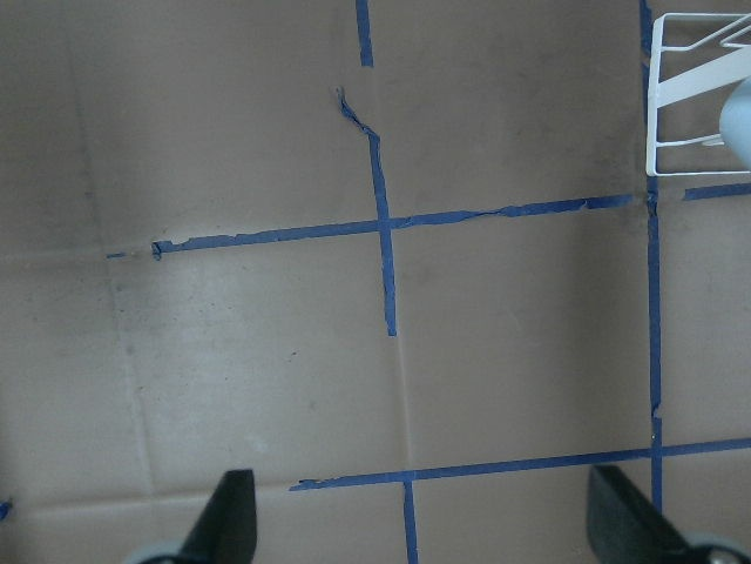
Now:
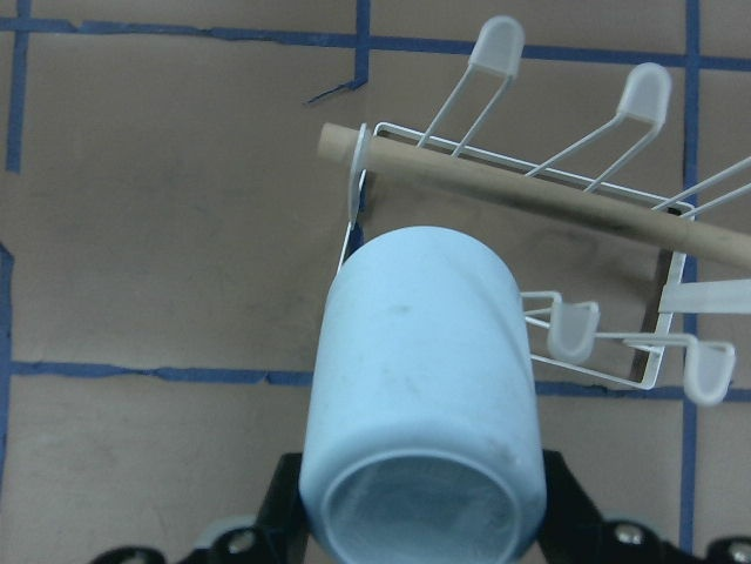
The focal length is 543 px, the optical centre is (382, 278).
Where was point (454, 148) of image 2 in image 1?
out of view
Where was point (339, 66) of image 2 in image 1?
out of view
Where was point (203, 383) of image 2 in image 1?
[538, 215]
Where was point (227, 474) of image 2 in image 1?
[562, 280]
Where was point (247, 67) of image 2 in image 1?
out of view
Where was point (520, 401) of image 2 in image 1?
out of view
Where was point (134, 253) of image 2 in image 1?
[472, 119]
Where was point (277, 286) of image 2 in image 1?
[588, 129]
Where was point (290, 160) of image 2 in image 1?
[589, 22]
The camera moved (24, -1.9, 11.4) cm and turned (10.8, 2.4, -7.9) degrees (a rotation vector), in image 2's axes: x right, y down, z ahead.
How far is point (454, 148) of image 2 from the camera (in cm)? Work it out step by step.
Same point in image 1: out of view, so can't triangulate
Depth by eye ≈ 37.9 cm
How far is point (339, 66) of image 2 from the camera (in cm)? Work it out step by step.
Same point in image 1: out of view, so can't triangulate
Depth by eye ≈ 38.1 cm
